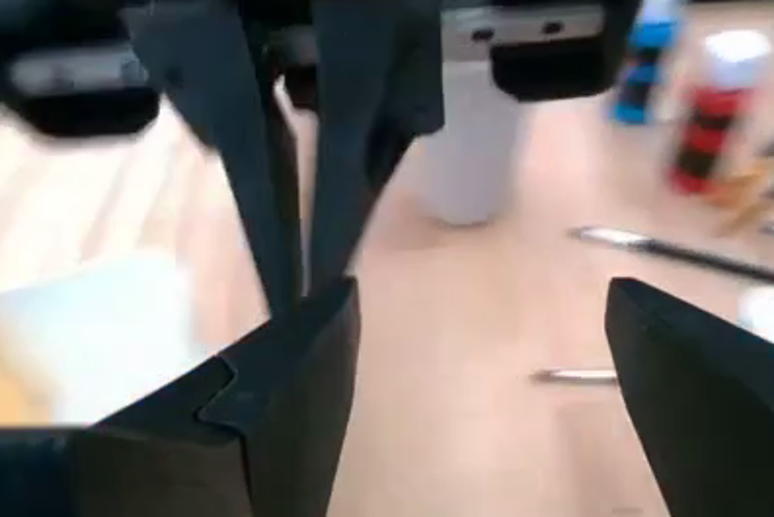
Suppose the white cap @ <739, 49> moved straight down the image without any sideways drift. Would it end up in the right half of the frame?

Yes

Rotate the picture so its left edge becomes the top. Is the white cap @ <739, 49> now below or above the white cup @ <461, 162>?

Below

